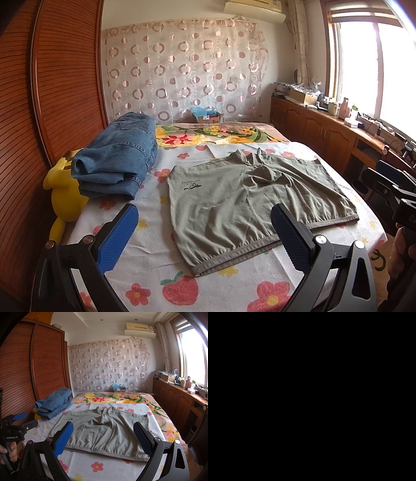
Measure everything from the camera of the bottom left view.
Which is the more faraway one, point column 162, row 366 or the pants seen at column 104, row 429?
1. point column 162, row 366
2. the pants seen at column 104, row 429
1
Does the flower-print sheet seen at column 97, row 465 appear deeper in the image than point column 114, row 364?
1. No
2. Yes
1
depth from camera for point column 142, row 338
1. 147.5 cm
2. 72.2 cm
1
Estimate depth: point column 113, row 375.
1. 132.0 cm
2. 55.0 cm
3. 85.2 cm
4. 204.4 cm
4
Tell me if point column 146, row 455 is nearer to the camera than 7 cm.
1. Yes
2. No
2
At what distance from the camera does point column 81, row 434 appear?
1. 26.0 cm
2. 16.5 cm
1
